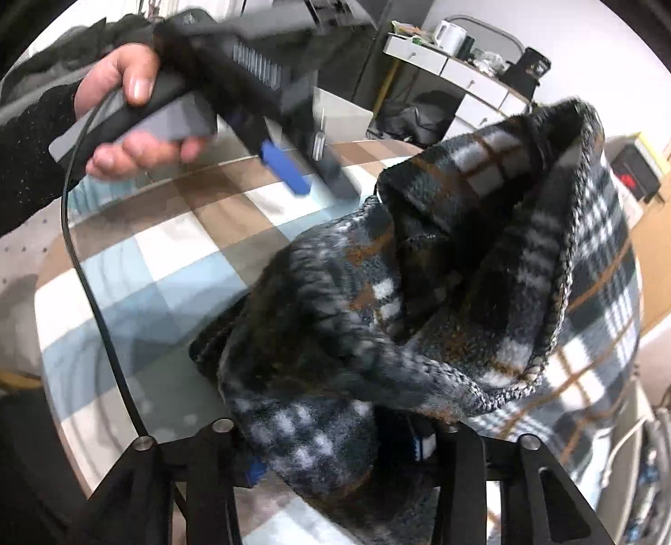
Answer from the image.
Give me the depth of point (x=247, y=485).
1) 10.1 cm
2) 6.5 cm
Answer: 2
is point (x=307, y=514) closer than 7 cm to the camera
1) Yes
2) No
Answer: 2
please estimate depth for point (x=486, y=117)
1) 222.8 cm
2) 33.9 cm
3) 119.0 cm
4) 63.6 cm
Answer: 3
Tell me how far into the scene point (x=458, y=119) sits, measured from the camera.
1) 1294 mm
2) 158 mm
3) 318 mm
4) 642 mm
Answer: 1
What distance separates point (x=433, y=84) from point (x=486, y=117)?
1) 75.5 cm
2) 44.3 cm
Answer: 2
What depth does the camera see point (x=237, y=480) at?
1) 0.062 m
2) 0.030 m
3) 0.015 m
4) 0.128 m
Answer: 1
